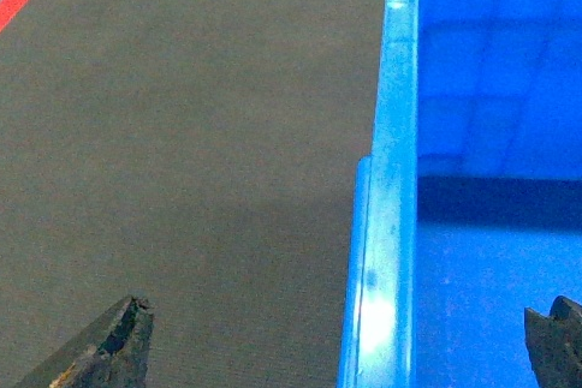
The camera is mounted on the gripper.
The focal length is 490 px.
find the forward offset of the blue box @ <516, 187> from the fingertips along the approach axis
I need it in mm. Approximately 232 mm.
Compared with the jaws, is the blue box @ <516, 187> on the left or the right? The answer is right.
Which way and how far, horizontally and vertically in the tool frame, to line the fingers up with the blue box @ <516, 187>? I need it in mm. Move 145 mm to the right and 95 mm down.
